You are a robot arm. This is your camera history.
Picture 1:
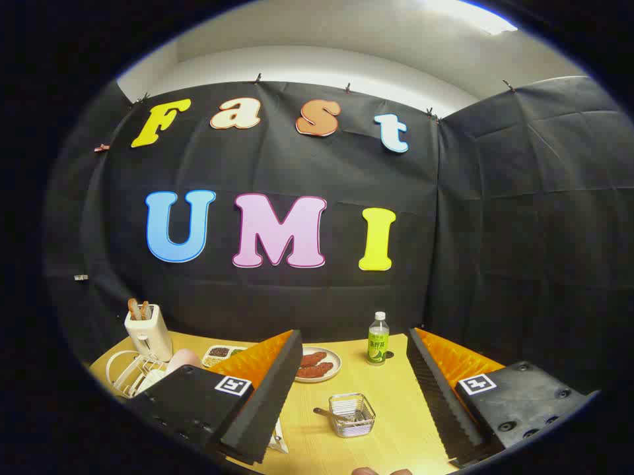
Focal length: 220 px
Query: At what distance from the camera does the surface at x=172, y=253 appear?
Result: The depth is 71.1 centimetres.
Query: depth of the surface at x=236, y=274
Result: The depth is 76.2 centimetres.
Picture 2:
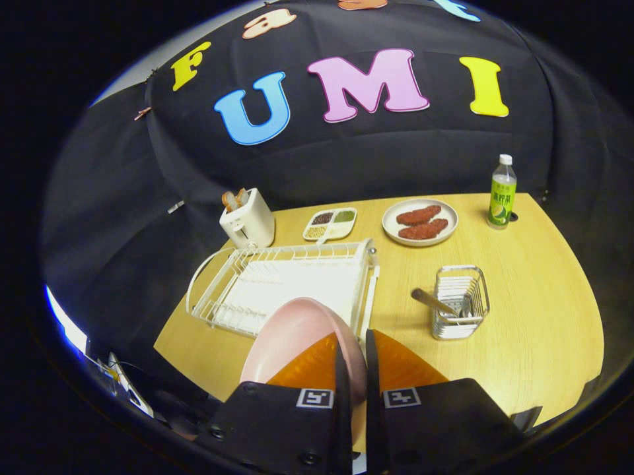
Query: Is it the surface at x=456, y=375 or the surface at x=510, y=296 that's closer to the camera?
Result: Going with the surface at x=456, y=375.
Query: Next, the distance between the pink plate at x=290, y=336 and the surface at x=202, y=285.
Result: Somewhere around 60.0 centimetres.
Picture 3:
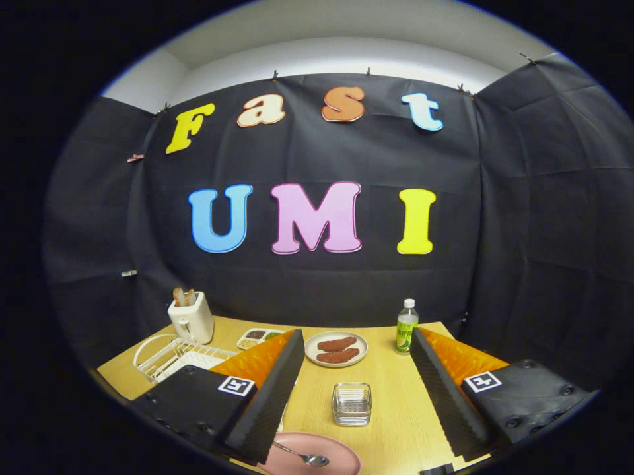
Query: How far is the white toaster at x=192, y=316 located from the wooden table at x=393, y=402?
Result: Around 64.7 centimetres, point to point.
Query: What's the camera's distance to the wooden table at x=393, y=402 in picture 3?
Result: Around 32.7 centimetres.
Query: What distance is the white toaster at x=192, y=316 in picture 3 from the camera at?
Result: It's about 58.4 centimetres away.
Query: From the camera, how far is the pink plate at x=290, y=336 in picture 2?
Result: 20.2 centimetres from the camera.
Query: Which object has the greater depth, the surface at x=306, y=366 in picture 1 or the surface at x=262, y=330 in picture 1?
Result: The surface at x=262, y=330 in picture 1 is the farther one.
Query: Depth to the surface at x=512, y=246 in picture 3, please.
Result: 60.5 centimetres from the camera.
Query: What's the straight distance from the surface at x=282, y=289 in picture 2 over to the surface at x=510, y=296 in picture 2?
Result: Roughly 49.1 centimetres.
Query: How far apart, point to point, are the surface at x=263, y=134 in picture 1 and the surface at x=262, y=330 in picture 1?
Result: That's roughly 90.6 centimetres.
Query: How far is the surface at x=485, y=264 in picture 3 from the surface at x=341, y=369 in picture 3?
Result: That's roughly 80.1 centimetres.
